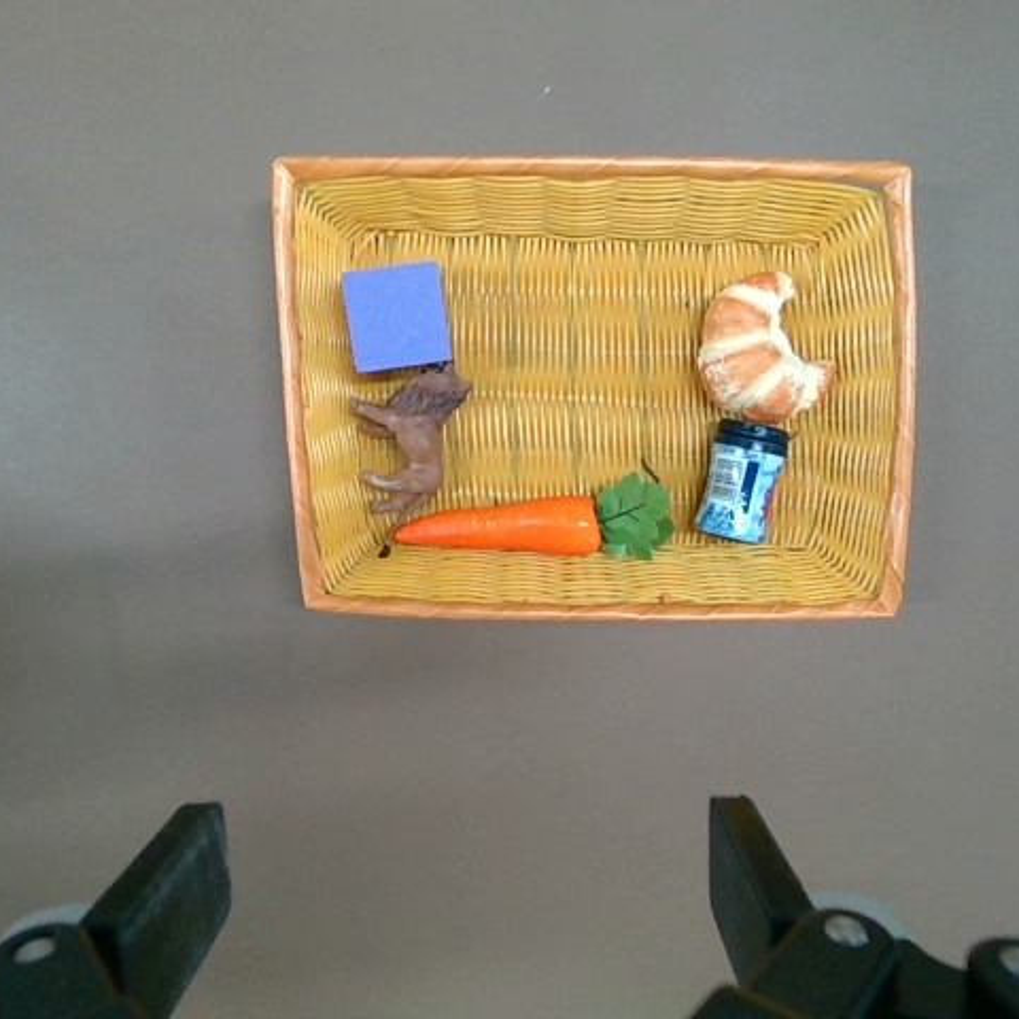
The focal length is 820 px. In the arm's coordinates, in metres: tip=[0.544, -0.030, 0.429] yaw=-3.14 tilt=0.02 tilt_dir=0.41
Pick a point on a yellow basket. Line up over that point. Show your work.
Yellow basket: at (291, 383)
Going straight down, the gripper lands at: (516, 527)
Offset right in the picture ~ -0.138 m
Offset up in the picture ~ 0.097 m
Picture right, in the arm's axes = (cos(yaw), sin(yaw)) = (cos(-3.14), sin(-3.14)) = (-1.000, -0.002)
Picture up, in the arm's axes = (-sin(yaw), cos(yaw)) = (0.002, -1.000)
Move = offset right * picture right + offset up * picture up = -0.138 * (-1.000, -0.002) + 0.097 * (0.002, -1.000) = (0.138, -0.097) m
Target = tip + move = (0.544, -0.030) + (0.138, -0.097) = (0.682, -0.127) m
Length of the move = sqrt(0.138**2 + (-0.097)**2) = 0.169 m
Already lined up (within 0.02 m)? 0.169 >= 0.02, so no
